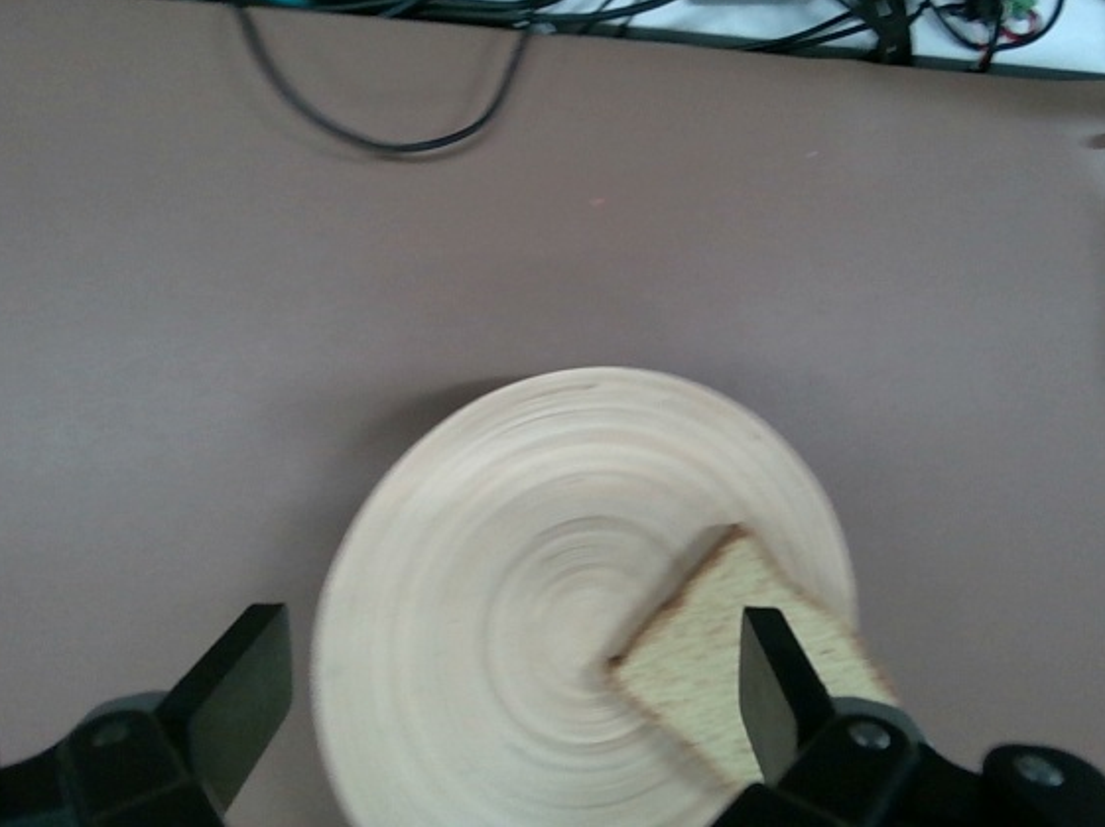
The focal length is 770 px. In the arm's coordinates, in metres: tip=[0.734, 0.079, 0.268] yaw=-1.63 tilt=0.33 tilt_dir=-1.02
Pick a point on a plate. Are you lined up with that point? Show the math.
Plate: pixel (542, 520)
Spot straight below the gripper: (419, 531)
Offset right in the picture ≈ 0.069 m
Offset up in the picture ≈ 0.001 m
Picture right, in the arm's axes = (cos(yaw), sin(yaw)) = (cos(-1.63), sin(-1.63)) = (-0.059, -0.998)
Picture up, in the arm's axes = (-sin(yaw), cos(yaw)) = (0.998, -0.059)
Move = offset right × picture right + offset up × picture up = 0.069 × (-0.059, -0.998) + 0.001 × (0.998, -0.059) = (-0.003, -0.069) m
Goal = tip + move = (0.734, 0.079) + (-0.003, -0.069) = (0.731, 0.010) m
Length of the move = √((-0.003)² + (-0.069)²) = 0.069 m
Lined up (within 0.02 m)? 0.069 ≥ 0.02, so no
